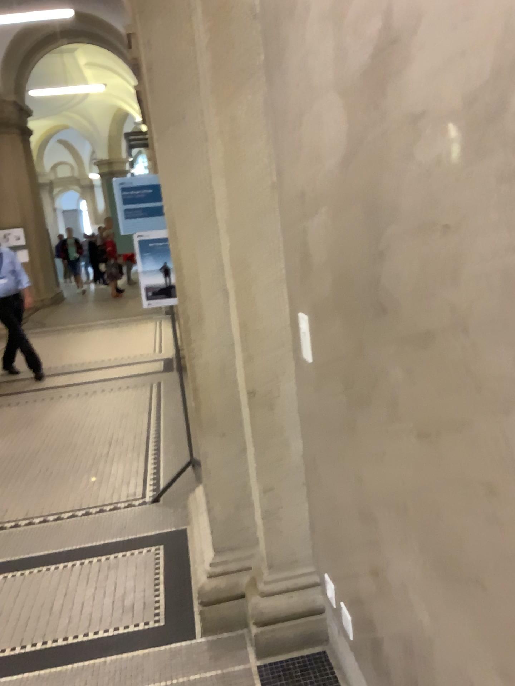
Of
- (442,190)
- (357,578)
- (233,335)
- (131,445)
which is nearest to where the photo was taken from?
(442,190)

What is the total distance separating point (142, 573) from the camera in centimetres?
263

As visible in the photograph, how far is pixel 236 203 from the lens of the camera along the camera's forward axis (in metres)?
1.83

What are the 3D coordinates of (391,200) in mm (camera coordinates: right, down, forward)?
(225, -237, 974)

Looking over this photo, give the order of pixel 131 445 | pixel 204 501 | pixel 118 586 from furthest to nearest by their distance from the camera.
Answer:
pixel 131 445, pixel 118 586, pixel 204 501

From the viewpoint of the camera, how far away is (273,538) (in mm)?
2080

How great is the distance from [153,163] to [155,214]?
1260 millimetres

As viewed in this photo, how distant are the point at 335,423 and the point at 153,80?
1.25 m

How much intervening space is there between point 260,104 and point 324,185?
591 millimetres

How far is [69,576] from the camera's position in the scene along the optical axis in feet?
8.76

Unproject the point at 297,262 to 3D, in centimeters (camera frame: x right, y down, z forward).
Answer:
(12, -23, 170)

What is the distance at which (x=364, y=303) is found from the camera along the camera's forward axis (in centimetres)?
119

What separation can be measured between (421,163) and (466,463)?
444mm

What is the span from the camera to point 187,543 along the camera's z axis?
268 cm

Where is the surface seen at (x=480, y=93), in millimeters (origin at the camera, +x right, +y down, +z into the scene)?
(259, -289, 671)

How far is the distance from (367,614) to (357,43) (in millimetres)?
1336

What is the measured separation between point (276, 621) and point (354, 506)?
0.84m

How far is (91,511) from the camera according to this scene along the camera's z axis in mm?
3268

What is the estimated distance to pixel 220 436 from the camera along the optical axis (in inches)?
84.4

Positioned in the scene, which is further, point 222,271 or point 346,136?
point 222,271

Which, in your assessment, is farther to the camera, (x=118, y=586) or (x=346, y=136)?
(x=118, y=586)

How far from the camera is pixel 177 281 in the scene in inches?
78.3
